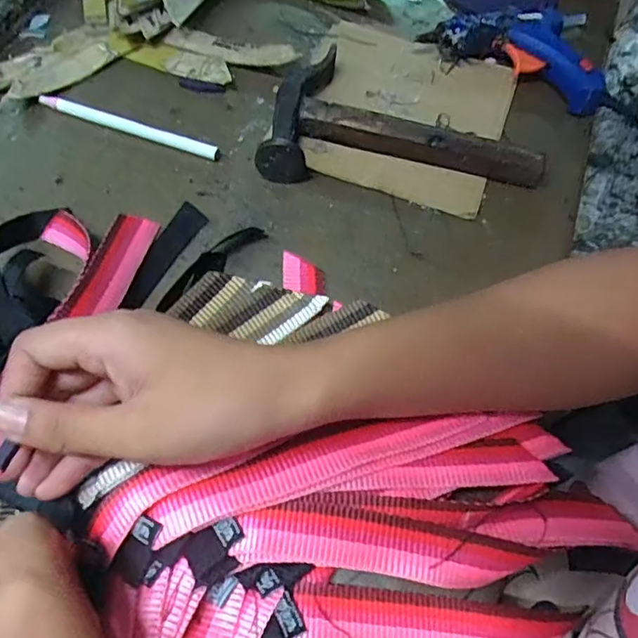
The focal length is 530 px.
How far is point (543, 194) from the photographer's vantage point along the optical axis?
1.226 feet

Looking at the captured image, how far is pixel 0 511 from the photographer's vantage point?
237 millimetres

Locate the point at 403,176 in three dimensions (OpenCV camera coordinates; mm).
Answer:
(59, -99, 368)

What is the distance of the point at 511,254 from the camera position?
0.349 metres

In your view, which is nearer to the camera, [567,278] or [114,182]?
[567,278]

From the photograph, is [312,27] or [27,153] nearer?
[27,153]

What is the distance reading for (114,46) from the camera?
417 mm

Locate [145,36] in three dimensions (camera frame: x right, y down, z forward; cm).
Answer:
(-13.7, -22.2, 41.7)

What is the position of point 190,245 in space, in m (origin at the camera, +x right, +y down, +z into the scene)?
(-0.082, -0.047, 0.338)

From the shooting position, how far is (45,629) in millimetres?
159

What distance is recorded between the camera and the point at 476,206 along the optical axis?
0.359 m

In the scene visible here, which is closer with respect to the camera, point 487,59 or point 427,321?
point 427,321

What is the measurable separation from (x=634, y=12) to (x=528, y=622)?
0.461 metres

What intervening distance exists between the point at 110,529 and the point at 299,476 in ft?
0.274

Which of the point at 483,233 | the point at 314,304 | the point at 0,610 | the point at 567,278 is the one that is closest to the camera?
the point at 0,610

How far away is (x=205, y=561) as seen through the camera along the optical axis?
0.222 m

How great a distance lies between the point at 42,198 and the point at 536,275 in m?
0.310

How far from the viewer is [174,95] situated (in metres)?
0.399

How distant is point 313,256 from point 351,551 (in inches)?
6.95

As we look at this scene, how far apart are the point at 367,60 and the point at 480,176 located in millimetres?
141

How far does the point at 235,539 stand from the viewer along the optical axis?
224 millimetres

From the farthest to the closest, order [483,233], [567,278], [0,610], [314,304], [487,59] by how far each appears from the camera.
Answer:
[487,59] > [483,233] > [314,304] > [567,278] > [0,610]

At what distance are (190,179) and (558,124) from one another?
0.911 ft
